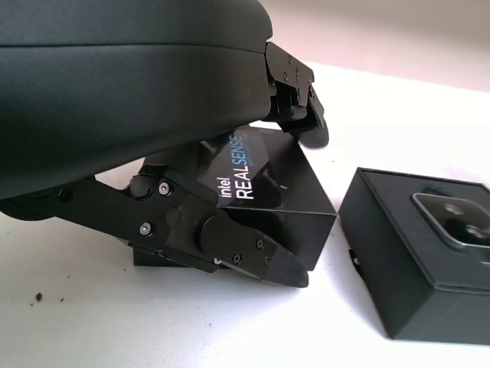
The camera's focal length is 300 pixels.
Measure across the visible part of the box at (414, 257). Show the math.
Actual size ≈ 9.0 cm
Edges: (414, 175), (414, 340)
Size in the image = 340 - 175 = 165 px
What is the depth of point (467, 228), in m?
0.14
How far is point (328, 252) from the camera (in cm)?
17.1
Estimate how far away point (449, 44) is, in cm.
52.5
